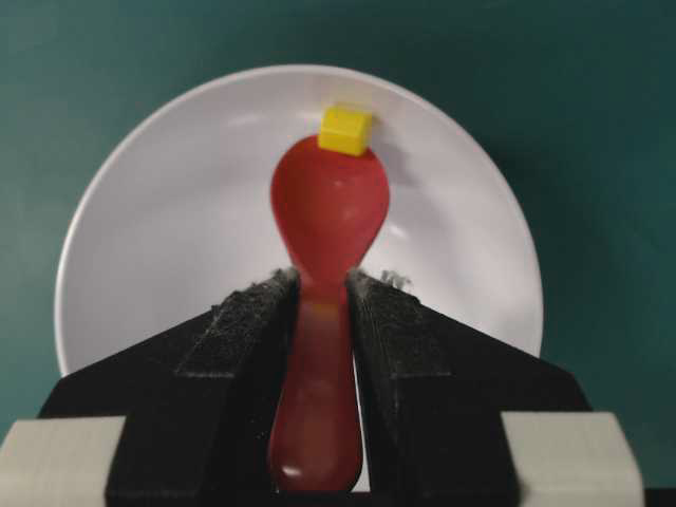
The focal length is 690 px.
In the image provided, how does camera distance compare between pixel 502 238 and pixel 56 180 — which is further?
pixel 56 180

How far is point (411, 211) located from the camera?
0.829 ft

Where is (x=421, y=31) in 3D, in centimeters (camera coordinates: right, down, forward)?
(3.6, -9.4, 27.9)

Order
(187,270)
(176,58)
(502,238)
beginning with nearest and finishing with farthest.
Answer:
(502,238)
(187,270)
(176,58)

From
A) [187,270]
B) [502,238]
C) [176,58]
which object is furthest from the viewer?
[176,58]

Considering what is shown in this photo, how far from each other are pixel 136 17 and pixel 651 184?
222 mm

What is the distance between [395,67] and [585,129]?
79 millimetres

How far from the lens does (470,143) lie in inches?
8.30

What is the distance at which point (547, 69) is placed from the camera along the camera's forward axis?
0.272 meters

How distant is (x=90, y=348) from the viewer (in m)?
0.220

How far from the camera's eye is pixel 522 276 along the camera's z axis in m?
0.209

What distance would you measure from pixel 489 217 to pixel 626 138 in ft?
0.282

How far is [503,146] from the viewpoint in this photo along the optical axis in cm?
27.2

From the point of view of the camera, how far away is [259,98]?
0.227 m

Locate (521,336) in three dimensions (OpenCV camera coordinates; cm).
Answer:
(5.7, 2.2, 21.1)

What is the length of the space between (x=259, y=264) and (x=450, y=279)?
7.3 cm

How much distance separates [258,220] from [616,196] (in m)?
0.139

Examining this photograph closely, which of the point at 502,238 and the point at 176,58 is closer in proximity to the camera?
the point at 502,238

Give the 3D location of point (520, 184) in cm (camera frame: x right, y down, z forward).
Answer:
(7.3, -3.1, 27.1)

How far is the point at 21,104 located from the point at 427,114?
0.185m

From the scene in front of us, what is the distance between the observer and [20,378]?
0.289 metres

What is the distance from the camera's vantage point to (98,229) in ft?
0.722
